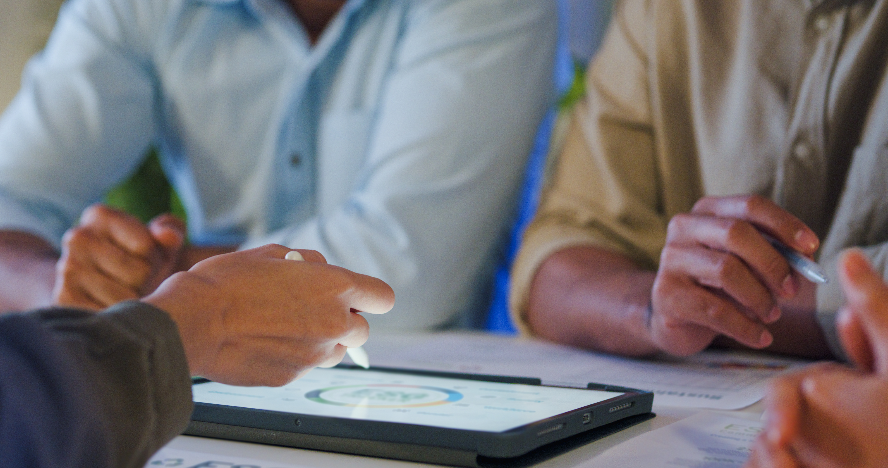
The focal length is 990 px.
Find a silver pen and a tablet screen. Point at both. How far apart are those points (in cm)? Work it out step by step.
Silver pen: at (799, 262), depth ≈ 61.4 cm
Tablet screen: at (408, 401), depth ≈ 56.0 cm
Gap in the image plane ≈ 25.3 cm
Depth gap = 61.4 - 56.0 = 5.4 cm
Straight-line distance = sqrt(gap in the image plane^2 + depth gap^2) = sqrt(25.3^2 + 5.4^2) = 25.9 cm
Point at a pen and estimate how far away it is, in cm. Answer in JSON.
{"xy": [352, 352], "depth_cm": 56.1}
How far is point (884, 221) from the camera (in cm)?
83.3
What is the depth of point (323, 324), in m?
0.494
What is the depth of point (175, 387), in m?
0.431
